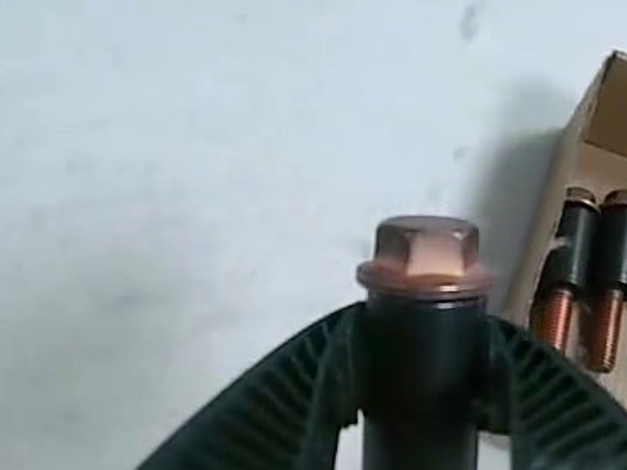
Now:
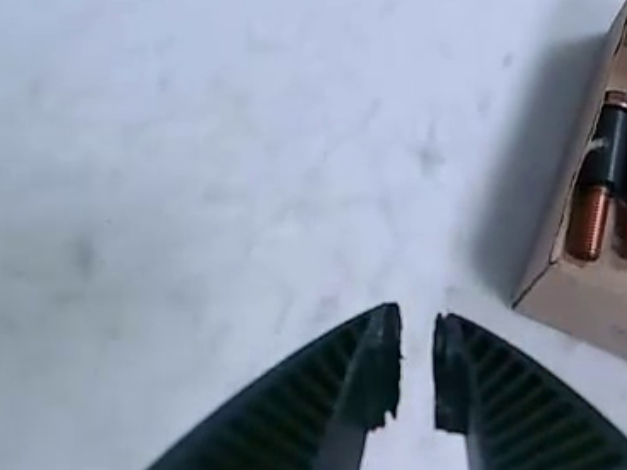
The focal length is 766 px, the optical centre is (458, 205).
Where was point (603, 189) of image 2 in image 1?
[566, 292]
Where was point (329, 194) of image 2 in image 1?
[260, 298]
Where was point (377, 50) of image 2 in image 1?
[319, 140]
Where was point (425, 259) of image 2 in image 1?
hidden
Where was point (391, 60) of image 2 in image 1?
[334, 151]
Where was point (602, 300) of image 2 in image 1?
hidden
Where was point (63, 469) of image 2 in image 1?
out of view
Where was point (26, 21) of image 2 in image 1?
out of view
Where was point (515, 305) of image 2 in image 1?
hidden
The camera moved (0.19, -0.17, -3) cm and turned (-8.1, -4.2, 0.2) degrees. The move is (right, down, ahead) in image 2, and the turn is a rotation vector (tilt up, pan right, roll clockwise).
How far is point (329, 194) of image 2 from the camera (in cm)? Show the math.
Match in image 1: (260, 298)
Lens distortion: small
Corrected for the turn = (260, 298) rotated by (8.1, 4.2, -0.2) degrees = (320, 189)
Disparity in x = 320 - 329 = -9 px, too small to triangulate
Estimated depth ~ 30.0 cm
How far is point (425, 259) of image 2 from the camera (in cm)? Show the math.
Match in image 1: hidden, so can't triangulate
Estimated depth ~ 29.5 cm
